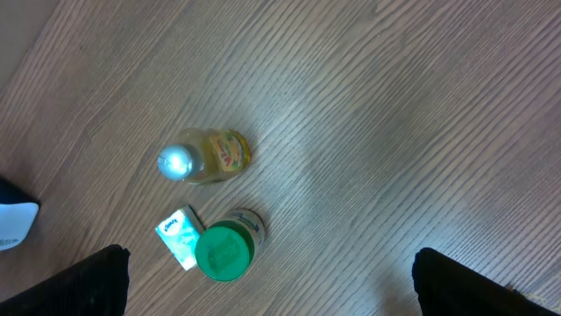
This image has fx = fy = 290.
If I wanted my jaws lined up with the green-lidded jar at (230,241), how far would I slide sideways, in cm?
=> 5.4 left
What advance is still needed to bring the fingertips level with the green-lidded jar at (230,241), in cm?
=> 18.0
